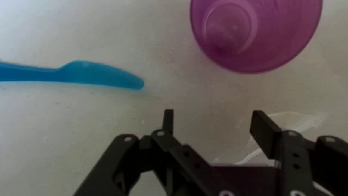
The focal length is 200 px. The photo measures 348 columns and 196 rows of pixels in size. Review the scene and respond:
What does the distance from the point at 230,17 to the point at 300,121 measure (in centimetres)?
12.8

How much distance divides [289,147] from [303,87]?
0.447ft

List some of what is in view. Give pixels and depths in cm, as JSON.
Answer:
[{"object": "purple cup", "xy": [255, 38], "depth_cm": 20.3}]

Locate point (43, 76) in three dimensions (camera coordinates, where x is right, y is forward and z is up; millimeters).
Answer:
(-124, 188, 21)

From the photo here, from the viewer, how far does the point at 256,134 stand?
154mm

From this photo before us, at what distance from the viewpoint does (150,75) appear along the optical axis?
0.198 m

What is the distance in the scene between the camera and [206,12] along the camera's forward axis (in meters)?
0.205

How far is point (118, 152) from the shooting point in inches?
4.01

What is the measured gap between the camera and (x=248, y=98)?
202 millimetres

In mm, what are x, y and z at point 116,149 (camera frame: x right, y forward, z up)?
(-31, 105, -26)

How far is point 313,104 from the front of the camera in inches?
8.06

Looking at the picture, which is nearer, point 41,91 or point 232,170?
point 232,170

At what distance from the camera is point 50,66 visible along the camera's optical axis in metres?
0.192

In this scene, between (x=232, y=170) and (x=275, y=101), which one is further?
(x=275, y=101)

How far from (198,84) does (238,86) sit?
0.042 metres

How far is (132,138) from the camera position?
11.4cm

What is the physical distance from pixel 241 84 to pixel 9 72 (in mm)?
223
